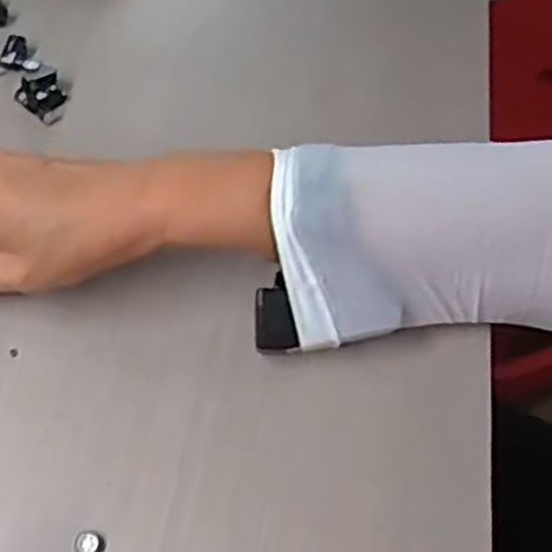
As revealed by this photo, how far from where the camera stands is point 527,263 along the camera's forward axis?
377 millimetres

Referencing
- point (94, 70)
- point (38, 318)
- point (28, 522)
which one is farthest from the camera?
point (94, 70)

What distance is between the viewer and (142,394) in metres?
0.40

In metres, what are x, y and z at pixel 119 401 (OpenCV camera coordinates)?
(-0.078, 0.062, 0.394)

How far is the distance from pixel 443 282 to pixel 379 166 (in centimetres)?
6.3

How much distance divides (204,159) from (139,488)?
16.2 cm

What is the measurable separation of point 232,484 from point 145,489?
4.2cm

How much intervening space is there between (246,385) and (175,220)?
91 millimetres

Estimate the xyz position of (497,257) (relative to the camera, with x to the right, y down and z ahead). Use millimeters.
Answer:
(101, -9, 378)

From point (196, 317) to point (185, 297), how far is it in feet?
0.04

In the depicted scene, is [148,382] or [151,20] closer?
[148,382]

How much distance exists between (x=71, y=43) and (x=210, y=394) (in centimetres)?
30.7

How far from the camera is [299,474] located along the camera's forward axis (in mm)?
394

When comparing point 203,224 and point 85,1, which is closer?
point 203,224

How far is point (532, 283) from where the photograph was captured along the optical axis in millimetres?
381

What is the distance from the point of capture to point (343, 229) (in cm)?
37.0

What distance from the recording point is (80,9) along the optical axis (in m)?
0.58

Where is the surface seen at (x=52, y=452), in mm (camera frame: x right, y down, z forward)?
(-109, 86, 384)

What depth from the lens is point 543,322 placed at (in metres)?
0.40

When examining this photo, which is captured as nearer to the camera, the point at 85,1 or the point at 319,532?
the point at 319,532

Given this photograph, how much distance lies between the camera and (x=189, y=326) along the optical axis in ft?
1.31

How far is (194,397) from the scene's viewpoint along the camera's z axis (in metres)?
0.40

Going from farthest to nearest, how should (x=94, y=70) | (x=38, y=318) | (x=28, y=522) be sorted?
(x=94, y=70), (x=38, y=318), (x=28, y=522)
